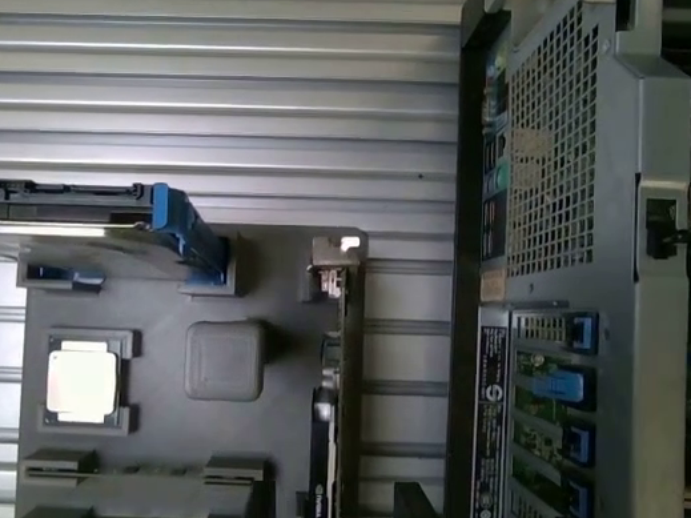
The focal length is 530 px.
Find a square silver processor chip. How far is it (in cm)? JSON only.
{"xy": [80, 374], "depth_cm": 32.1}
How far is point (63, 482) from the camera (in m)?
0.310
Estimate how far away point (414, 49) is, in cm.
35.0
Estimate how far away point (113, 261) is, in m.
0.263
